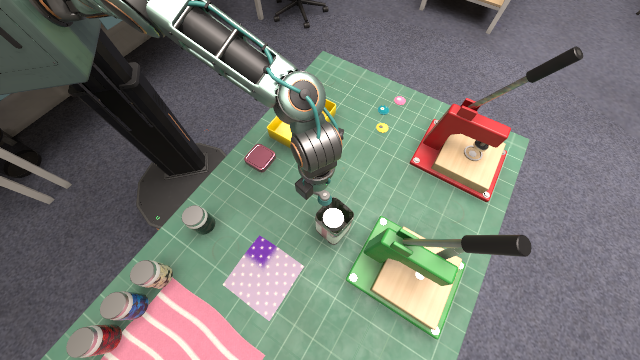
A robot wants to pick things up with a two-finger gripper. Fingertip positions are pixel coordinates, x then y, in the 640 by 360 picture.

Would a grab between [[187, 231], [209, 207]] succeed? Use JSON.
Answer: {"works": true}

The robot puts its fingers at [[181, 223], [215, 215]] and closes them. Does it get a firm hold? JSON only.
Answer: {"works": true}

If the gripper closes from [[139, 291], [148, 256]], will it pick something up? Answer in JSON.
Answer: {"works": true}

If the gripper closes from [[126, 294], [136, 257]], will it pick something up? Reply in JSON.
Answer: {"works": false, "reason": "slips"}

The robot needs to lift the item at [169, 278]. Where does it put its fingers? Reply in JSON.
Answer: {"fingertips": [[143, 291], [158, 257]]}

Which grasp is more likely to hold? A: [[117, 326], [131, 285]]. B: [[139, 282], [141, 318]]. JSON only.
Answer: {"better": "A", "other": "slips"}

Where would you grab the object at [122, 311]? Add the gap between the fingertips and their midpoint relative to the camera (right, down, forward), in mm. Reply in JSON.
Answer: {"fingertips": [[117, 324], [129, 287]], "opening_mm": 75, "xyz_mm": [-443, 282, 591]}

